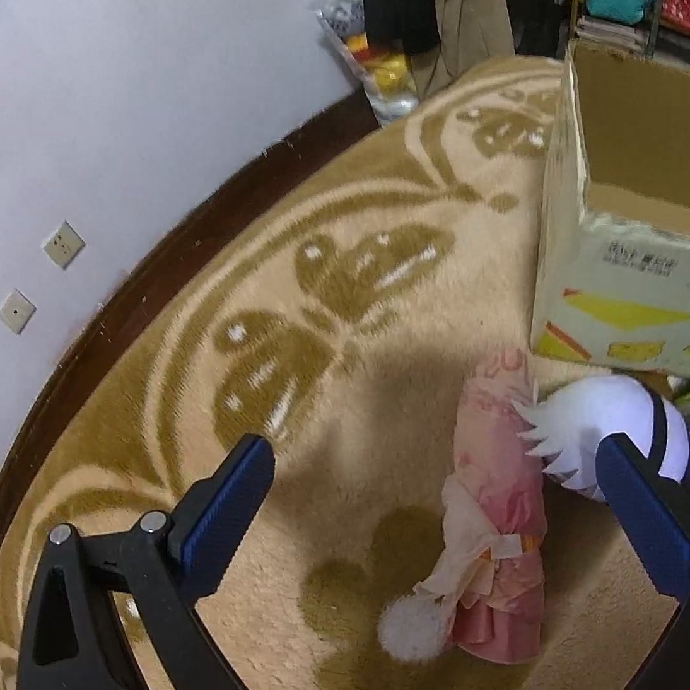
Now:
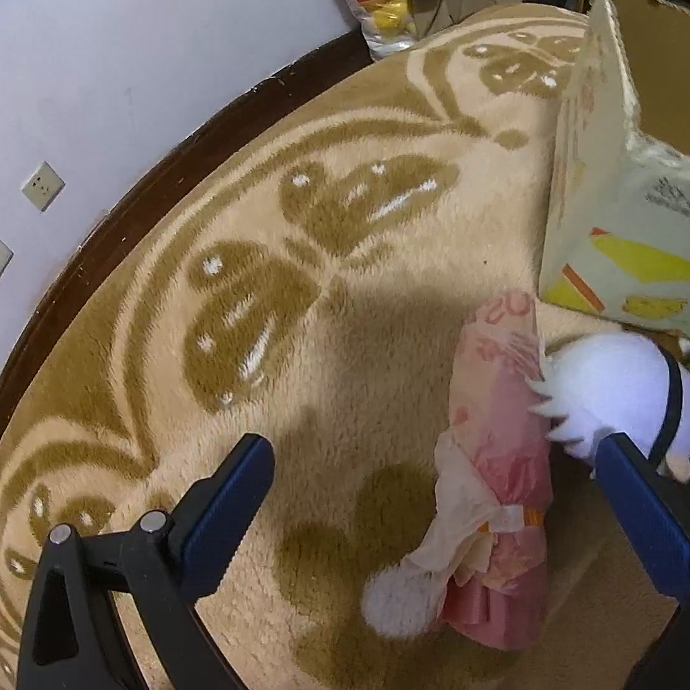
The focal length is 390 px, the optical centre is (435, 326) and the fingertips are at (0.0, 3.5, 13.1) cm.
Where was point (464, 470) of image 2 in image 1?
[468, 505]
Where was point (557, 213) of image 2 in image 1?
[542, 273]
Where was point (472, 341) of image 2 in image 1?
[472, 394]
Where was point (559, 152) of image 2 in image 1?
[544, 212]
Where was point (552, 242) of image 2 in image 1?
[539, 299]
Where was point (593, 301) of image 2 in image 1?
[580, 351]
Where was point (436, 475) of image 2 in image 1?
[443, 513]
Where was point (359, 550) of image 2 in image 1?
[375, 582]
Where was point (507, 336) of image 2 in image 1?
[503, 388]
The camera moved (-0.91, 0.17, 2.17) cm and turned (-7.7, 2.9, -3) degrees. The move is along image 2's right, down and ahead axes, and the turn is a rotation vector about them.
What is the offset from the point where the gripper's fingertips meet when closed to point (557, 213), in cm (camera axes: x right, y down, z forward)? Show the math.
In image 1: (542, 273)
Lens distortion: too large to triangulate
Depth by eye: about 16.0 cm
Right of the camera: about 5.4 cm
Down from the camera: about -4.9 cm
Offset = (right, down, depth) - fingertips = (5.4, -4.9, 16.0) - (0.0, 3.5, 13.1) = (5.4, -8.4, 2.9) cm
Between the fingers? no
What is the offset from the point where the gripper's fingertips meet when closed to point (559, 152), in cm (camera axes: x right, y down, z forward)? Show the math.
In image 1: (544, 212)
Lens distortion: too large to triangulate
Depth by eye: about 18.8 cm
Right of the camera: about 6.7 cm
Down from the camera: about -9.3 cm
Offset = (right, down, depth) - fingertips = (6.7, -9.3, 18.8) - (0.0, 3.5, 13.1) = (6.7, -12.8, 5.7) cm
Between the fingers? no
